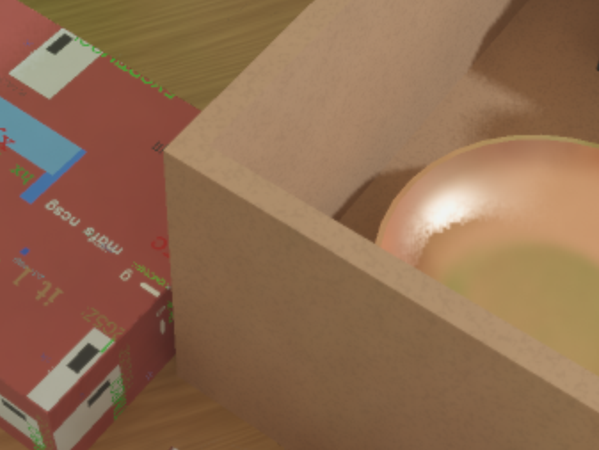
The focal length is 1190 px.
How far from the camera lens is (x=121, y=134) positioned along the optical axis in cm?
57.4

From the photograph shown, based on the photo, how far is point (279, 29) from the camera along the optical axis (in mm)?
708

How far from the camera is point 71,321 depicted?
51.2cm

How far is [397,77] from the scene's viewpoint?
585mm

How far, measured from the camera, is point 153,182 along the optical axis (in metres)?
0.558

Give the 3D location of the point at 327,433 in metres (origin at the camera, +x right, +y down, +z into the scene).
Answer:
(0.012, 0.090, 0.511)

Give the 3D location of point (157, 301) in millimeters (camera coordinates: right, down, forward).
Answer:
(-62, 34, 522)

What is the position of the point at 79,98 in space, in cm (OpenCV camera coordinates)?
(-10.8, -6.2, 58.6)

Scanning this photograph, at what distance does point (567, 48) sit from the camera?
707mm

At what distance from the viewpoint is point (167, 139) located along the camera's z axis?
57.4 cm

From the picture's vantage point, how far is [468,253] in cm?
61.2

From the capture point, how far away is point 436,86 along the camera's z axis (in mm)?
653
